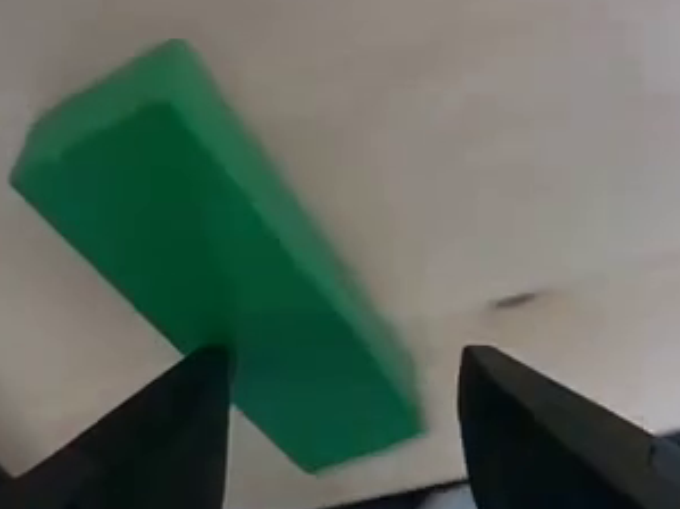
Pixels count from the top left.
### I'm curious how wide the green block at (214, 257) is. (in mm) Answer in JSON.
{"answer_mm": 29}

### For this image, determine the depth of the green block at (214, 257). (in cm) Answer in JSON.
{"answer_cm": 10.5}

